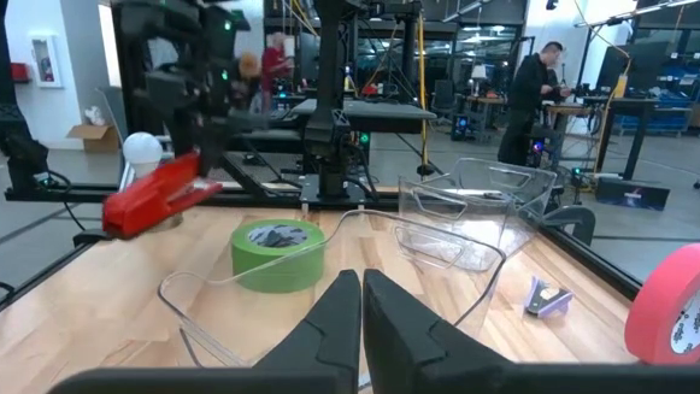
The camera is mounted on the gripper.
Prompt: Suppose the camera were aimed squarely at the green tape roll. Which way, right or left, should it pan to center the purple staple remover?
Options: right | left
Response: right

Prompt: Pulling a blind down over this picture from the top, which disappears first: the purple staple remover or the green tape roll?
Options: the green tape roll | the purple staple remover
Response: the green tape roll

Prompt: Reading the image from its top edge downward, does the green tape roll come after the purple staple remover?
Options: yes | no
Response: no

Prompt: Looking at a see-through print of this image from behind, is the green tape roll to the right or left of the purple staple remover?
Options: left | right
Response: right

